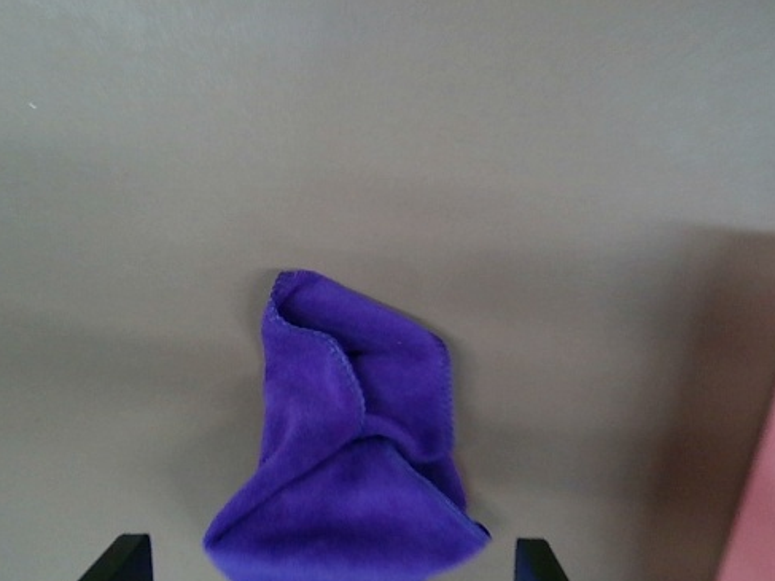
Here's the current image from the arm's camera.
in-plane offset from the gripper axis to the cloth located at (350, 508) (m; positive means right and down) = [-0.002, 0.041]
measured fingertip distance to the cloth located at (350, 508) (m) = 0.131
